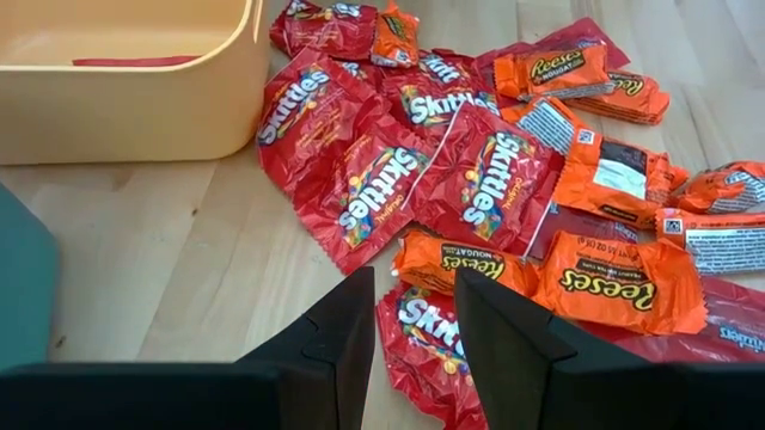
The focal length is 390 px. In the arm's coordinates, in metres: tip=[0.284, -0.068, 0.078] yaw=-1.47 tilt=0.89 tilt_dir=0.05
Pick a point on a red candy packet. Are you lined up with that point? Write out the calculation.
Red candy packet: at (426, 364)
Where the gripper would land, going straight down: (398, 349)
Offset right in the image ≈ 0.011 m
Offset up in the image ≈ -0.007 m
Image right, in the arm's axes = (cos(yaw), sin(yaw)) = (cos(-1.47), sin(-1.47)) = (0.101, -0.995)
Image up, in the arm's axes = (-sin(yaw), cos(yaw)) = (0.995, 0.101)
Move = offset right × image right + offset up × image up = 0.011 × (0.101, -0.995) + (-0.007) × (0.995, 0.101) = (-0.006, -0.012) m
Target = tip + move = (0.284, -0.068) + (-0.006, -0.012) = (0.278, -0.080) m
Distance to move = √((-0.006)² + (-0.012)²) = 0.013 m
Lined up (within 0.02 m)? 0.013 < 0.02, so yes
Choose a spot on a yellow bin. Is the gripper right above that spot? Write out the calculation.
Yellow bin: at (84, 114)
Where the gripper would land, going straight down: (398, 349)
Offset right in the image ≈ -0.150 m
Offset up in the image ≈ 0.095 m
Image right, in the arm's axes = (cos(yaw), sin(yaw)) = (cos(-1.47), sin(-1.47)) = (0.101, -0.995)
Image up, in the arm's axes = (-sin(yaw), cos(yaw)) = (0.995, 0.101)
Move = offset right × image right + offset up × image up = -0.150 × (0.101, -0.995) + 0.095 × (0.995, 0.101) = (0.079, 0.159) m
Target = tip + move = (0.284, -0.068) + (0.079, 0.159) = (0.363, 0.091) m
Distance to move = √(0.079² + 0.159²) = 0.178 m
Lined up (within 0.02 m)? 0.178 ≥ 0.02, so no
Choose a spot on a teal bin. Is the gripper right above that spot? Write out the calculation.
Teal bin: at (28, 243)
Where the gripper would land, going straight down: (398, 349)
Offset right in the image ≈ -0.166 m
Offset up in the image ≈ 0.038 m
Image right, in the arm's axes = (cos(yaw), sin(yaw)) = (cos(-1.47), sin(-1.47)) = (0.101, -0.995)
Image up, in the arm's axes = (-sin(yaw), cos(yaw)) = (0.995, 0.101)
Move = offset right × image right + offset up × image up = -0.166 × (0.101, -0.995) + 0.038 × (0.995, 0.101) = (0.021, 0.169) m
Target = tip + move = (0.284, -0.068) + (0.021, 0.169) = (0.305, 0.101) m
Distance to move = √(0.021² + 0.169²) = 0.170 m
Lined up (within 0.02 m)? 0.170 ≥ 0.02, so no
